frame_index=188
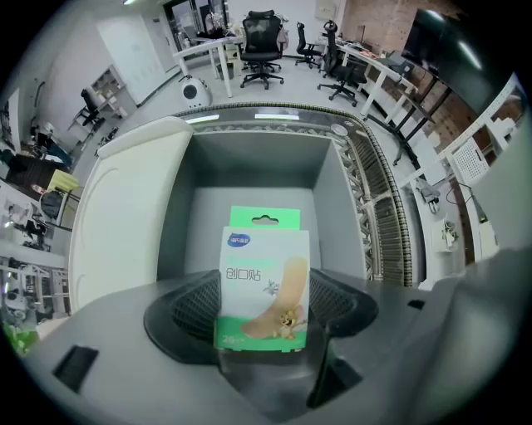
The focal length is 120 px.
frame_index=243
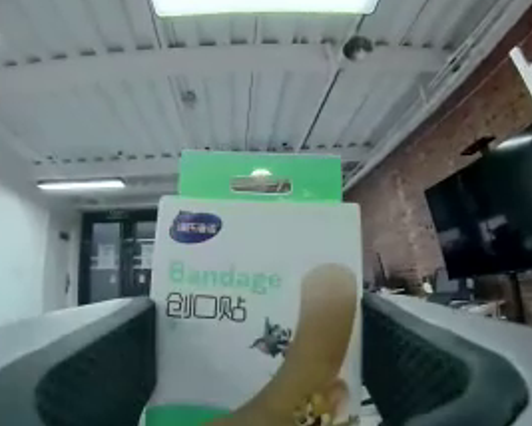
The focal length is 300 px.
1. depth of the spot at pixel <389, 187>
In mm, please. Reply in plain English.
Somewhere near 3688 mm.
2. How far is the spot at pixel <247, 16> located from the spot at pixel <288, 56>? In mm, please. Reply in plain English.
About 422 mm, straight-line.
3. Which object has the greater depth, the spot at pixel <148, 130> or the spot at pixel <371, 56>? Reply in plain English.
That's the spot at pixel <148, 130>.
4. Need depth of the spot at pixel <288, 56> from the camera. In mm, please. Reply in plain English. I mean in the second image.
2010 mm or so.
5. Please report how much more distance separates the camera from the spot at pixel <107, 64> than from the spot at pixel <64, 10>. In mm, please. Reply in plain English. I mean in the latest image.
Around 423 mm, I think.
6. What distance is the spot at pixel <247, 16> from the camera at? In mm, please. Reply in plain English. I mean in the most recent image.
Roughly 1763 mm from the viewpoint.
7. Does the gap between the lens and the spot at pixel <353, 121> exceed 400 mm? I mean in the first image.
Nope.
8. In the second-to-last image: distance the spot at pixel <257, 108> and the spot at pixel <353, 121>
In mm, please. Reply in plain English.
That's roughly 189 mm.
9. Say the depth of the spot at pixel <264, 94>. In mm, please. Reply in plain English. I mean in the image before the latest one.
I'd estimate 1313 mm.
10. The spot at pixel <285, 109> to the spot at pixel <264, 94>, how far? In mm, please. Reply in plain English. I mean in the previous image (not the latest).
It's about 1769 mm.
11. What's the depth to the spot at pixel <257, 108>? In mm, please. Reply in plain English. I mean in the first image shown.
It's about 198 mm away.
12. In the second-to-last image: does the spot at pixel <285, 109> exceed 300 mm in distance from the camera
Nope.
